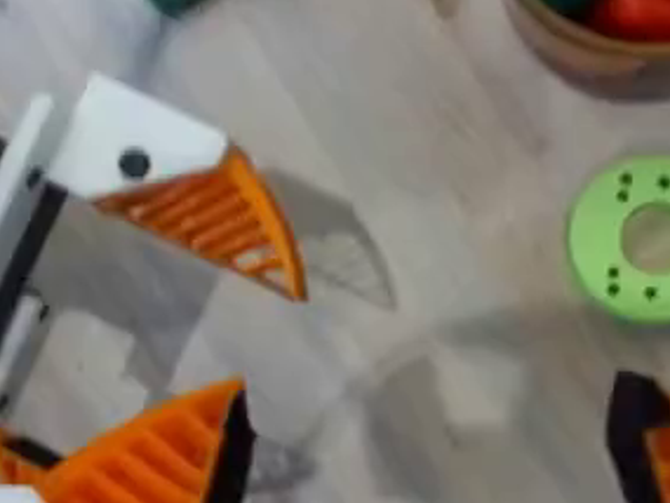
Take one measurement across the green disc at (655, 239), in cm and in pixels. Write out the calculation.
Real size ≈ 8.4 cm
Edge pixels: (655, 158), (655, 323)
Size in pixels = 323 - 158 = 165 px
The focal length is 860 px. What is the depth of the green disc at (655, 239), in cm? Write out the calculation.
Depth = focal length · real size / size in pixels = 860 · 8.4 / 165 = 43.8 cm
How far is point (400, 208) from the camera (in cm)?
47.2
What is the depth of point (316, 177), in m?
0.474
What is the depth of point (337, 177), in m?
0.473
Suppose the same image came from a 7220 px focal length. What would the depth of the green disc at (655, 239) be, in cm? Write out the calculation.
Depth = focal length · real size / size in pixels = 7220 · 8.4 / 165 = 367.6 cm
